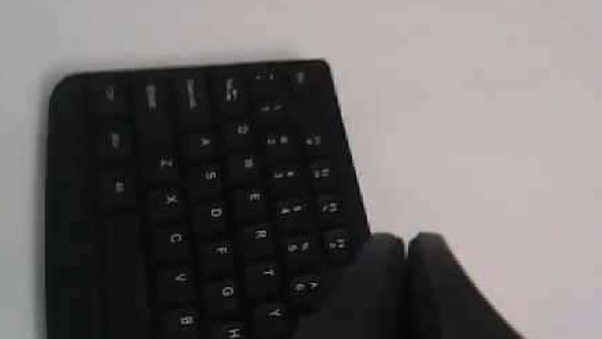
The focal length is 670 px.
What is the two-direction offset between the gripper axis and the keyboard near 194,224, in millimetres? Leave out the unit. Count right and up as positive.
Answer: [-94, -78]
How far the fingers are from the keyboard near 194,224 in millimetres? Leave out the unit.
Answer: 218
